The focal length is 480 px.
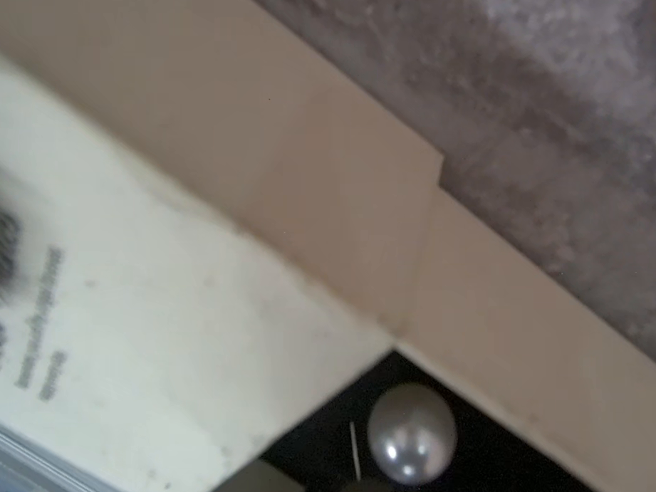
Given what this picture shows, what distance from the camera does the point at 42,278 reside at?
0.065m

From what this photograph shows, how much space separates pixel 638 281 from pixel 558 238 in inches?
0.60

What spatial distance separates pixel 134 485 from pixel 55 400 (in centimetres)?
2.2

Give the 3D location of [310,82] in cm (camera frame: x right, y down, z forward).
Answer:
(-0.2, -2.1, 6.7)

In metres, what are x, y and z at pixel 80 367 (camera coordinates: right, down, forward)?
(-0.036, 0.016, 0.074)

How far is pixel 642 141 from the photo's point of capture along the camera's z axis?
62mm

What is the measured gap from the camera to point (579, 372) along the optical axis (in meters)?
0.069

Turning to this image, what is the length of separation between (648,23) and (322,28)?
4.3 cm

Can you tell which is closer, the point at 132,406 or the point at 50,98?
the point at 50,98

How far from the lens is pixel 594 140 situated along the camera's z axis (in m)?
0.065

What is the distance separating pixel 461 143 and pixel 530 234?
0.019 metres

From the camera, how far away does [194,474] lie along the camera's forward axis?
8.2cm

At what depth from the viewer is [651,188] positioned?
6.6cm

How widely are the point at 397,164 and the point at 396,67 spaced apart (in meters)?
0.014

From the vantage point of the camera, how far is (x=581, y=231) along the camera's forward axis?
2.89 inches

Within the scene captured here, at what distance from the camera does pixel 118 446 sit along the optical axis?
84 millimetres

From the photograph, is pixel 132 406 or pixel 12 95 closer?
pixel 12 95

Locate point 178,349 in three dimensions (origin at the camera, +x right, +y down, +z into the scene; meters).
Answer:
(-0.019, 0.012, 0.064)

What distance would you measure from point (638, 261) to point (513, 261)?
0.020 meters

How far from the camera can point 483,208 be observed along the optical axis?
7.7 cm

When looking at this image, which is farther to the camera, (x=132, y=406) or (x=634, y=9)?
(x=132, y=406)
